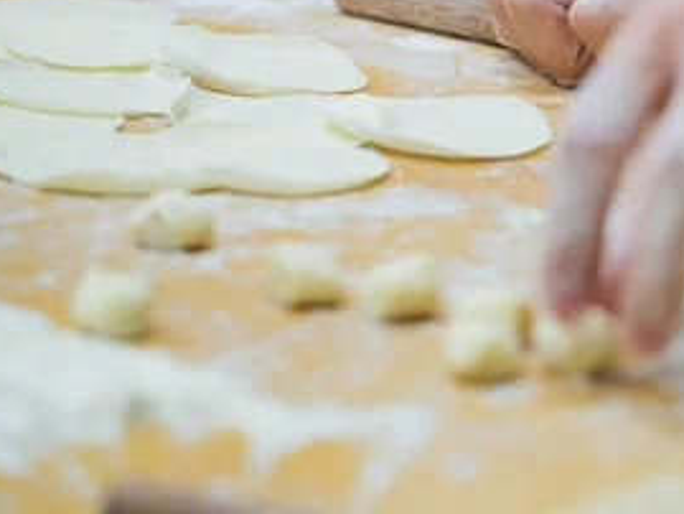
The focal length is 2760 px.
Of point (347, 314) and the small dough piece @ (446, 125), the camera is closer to point (347, 314).
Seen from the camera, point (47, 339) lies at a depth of 844 mm.
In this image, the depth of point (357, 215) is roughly 950 mm.
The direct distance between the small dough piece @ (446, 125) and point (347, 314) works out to 166 mm.
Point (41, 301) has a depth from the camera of 871 mm.
